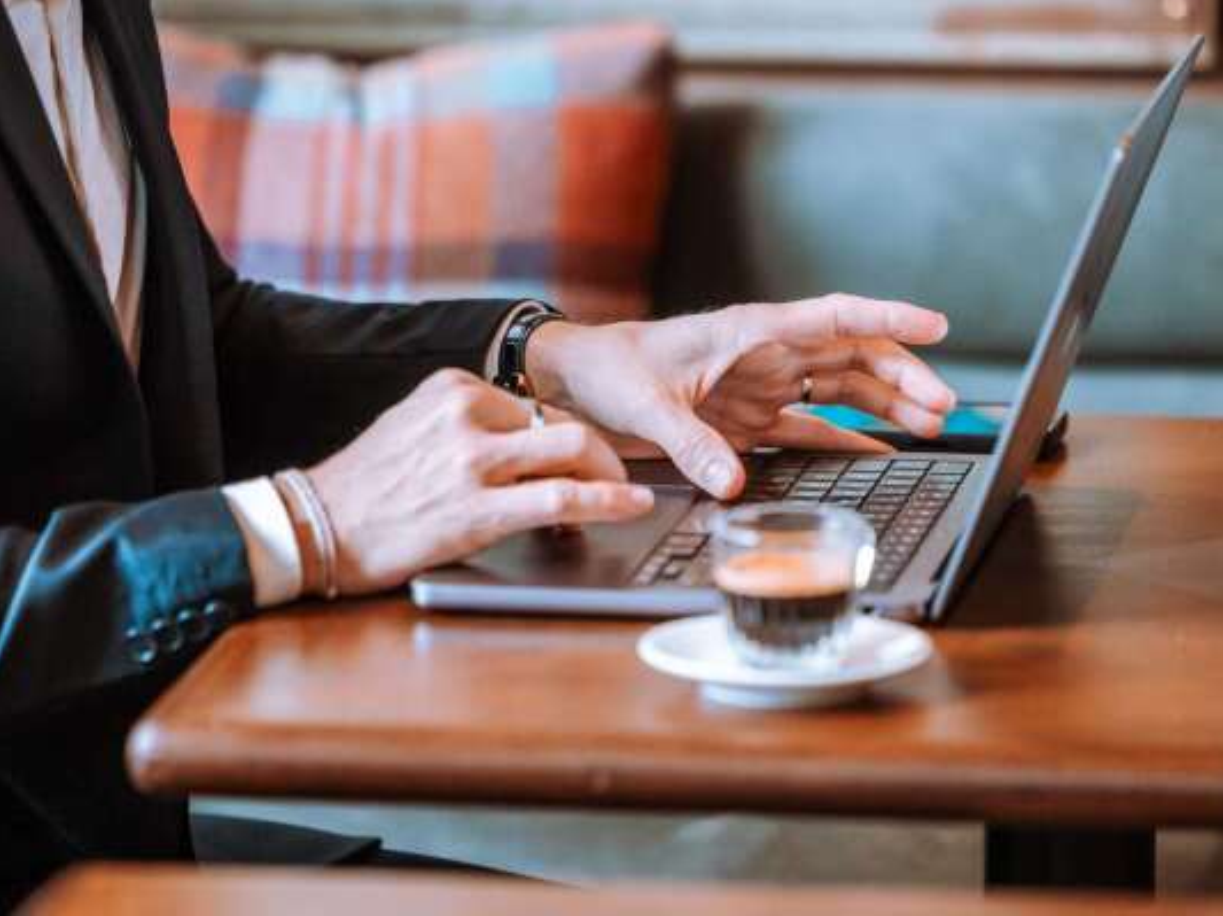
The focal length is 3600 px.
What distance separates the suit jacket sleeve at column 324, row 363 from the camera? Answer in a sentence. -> I'd estimate 1.9 meters.
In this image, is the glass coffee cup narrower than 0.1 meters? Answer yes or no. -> yes
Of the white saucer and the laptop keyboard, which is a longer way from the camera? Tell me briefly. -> The laptop keyboard, by depth.
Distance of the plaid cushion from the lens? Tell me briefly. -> Looks like 2.9 meters.
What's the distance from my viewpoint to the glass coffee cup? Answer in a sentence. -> The glass coffee cup sits about 1.4 meters away.
